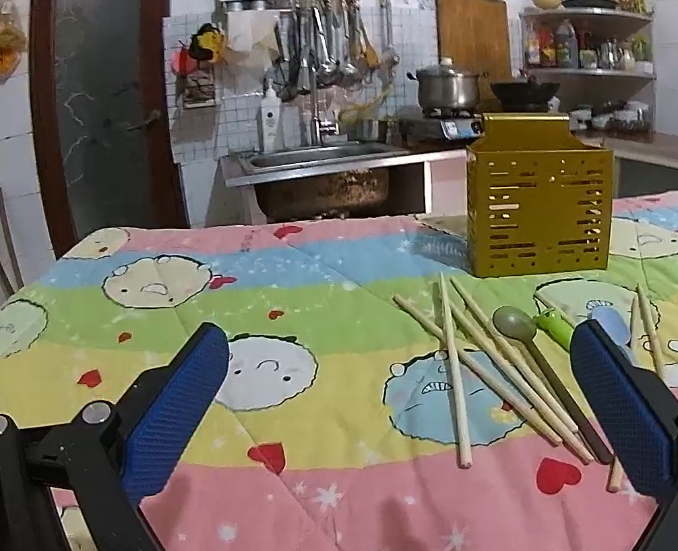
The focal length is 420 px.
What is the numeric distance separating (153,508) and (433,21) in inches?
78.48

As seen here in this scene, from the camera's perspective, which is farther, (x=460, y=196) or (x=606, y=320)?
(x=460, y=196)

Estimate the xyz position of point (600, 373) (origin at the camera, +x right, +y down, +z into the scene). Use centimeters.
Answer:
(6.1, 2.6, 8.4)

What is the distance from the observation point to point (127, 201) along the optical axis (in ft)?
5.139

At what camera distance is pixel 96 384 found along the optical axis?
0.275 m

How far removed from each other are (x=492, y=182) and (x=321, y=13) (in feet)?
4.712

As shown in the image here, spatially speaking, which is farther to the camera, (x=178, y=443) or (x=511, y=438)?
(x=511, y=438)

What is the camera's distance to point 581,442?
0.632ft

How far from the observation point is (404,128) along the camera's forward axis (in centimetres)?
155.9

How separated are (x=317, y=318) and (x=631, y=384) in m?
0.304

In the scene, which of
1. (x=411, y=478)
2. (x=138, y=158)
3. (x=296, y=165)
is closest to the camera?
(x=411, y=478)

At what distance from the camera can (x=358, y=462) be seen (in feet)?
0.703

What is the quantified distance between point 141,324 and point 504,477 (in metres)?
0.320

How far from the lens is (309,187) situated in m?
1.235

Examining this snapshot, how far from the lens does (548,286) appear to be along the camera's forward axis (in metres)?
0.357

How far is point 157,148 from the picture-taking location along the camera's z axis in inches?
59.47

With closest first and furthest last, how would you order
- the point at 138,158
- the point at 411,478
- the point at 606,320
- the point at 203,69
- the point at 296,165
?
1. the point at 411,478
2. the point at 606,320
3. the point at 296,165
4. the point at 203,69
5. the point at 138,158

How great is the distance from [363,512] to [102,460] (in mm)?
158

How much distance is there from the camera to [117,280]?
450 mm

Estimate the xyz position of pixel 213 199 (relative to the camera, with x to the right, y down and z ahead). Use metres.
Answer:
(-0.525, -0.296, 1.653)

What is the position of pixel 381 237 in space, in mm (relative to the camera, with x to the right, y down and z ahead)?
(54, -47, 521)

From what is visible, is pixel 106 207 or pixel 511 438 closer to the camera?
pixel 511 438

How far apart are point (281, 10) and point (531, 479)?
166.7 cm
